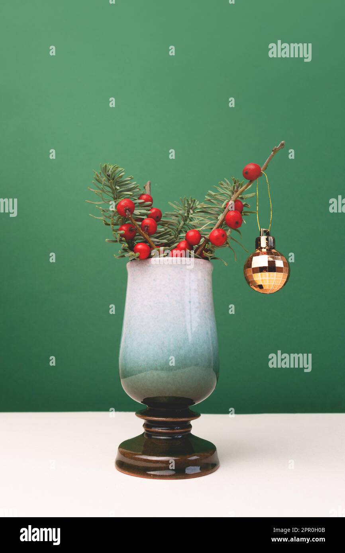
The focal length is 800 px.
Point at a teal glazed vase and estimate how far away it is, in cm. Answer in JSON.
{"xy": [168, 365], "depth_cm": 55.3}
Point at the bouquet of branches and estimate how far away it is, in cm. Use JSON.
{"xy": [177, 222], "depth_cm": 61.0}
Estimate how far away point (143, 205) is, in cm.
58.8
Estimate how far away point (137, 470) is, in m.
0.555
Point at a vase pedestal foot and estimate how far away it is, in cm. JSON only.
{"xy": [167, 448], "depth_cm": 55.8}
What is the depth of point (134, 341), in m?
0.567
